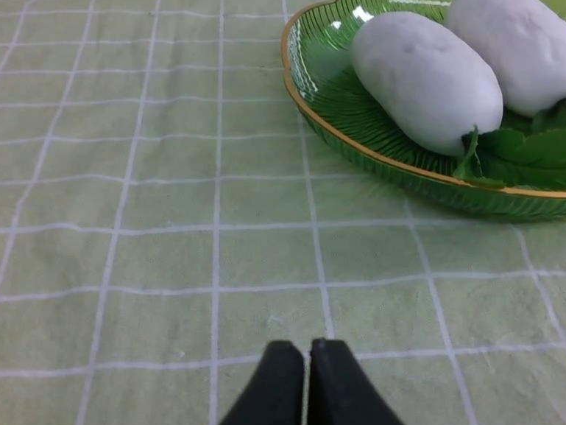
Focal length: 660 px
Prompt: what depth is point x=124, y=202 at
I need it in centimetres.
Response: approximately 33.5 cm

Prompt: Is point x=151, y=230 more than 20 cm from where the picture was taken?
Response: yes

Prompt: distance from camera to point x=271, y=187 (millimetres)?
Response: approximately 345 mm

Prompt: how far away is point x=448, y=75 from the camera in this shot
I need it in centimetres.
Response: approximately 33.8 cm

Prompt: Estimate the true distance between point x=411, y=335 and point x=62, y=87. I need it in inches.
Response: approximately 10.8 in

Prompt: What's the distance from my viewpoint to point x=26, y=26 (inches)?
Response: approximately 19.0 in

